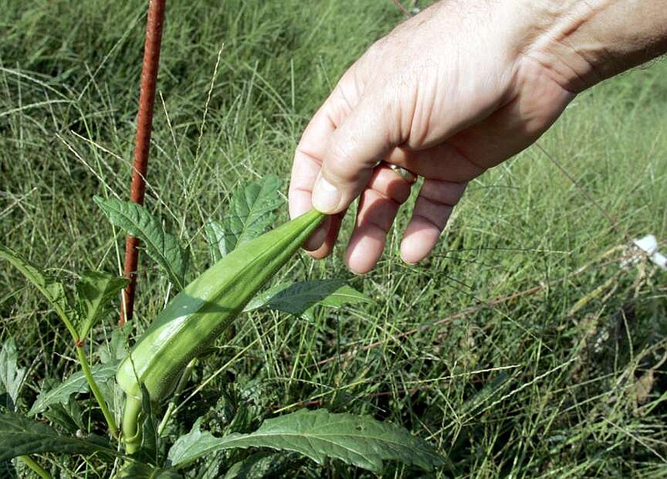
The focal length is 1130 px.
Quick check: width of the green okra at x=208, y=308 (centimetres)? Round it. Around 3 centimetres.
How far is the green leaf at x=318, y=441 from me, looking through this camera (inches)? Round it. Around 25 inches.
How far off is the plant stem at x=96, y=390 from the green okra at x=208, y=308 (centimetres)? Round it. Around 8 centimetres.
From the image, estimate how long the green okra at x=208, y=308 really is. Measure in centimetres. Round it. Around 15 centimetres.
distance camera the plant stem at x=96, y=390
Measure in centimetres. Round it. Around 62 centimetres.
